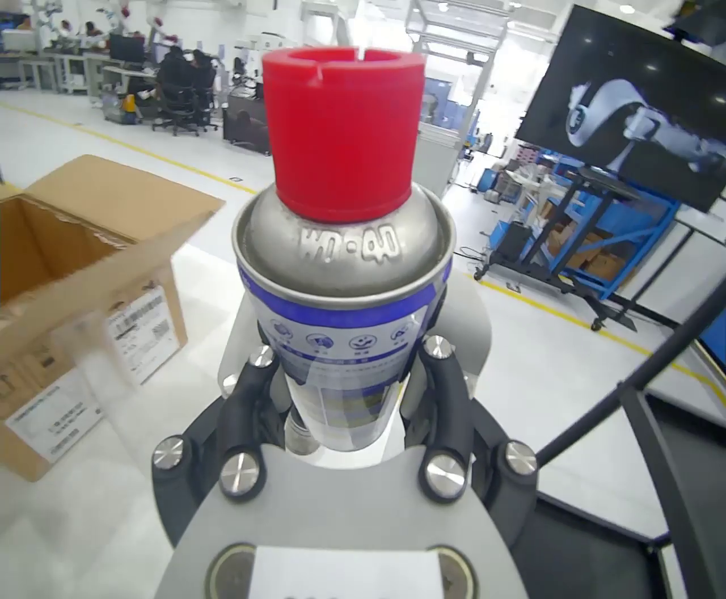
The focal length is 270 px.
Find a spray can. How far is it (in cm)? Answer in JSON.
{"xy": [343, 250], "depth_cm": 6.3}
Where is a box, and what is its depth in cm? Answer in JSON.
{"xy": [89, 240], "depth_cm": 35.1}
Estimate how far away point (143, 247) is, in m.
0.247
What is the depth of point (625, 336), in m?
1.891
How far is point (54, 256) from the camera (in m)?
0.401
